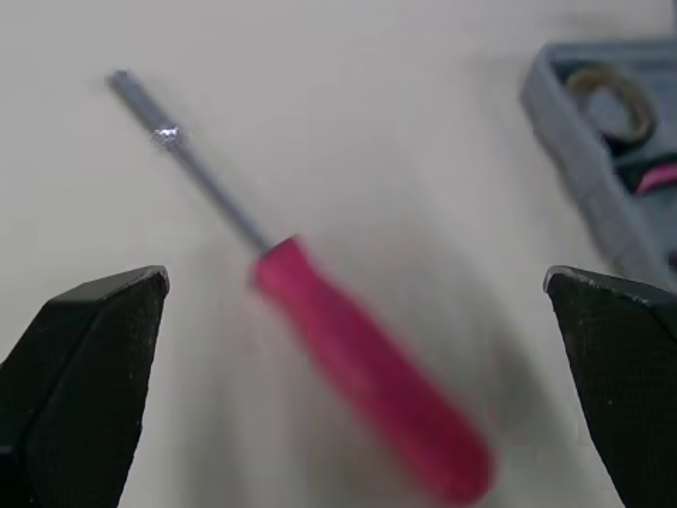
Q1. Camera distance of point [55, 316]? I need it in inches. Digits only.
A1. 2.7

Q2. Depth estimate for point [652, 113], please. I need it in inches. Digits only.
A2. 9.4

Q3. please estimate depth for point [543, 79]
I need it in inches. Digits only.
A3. 9.1

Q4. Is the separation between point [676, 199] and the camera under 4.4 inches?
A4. no

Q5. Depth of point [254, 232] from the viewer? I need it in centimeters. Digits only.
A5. 17.7

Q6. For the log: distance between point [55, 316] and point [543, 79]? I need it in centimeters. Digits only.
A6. 21.5

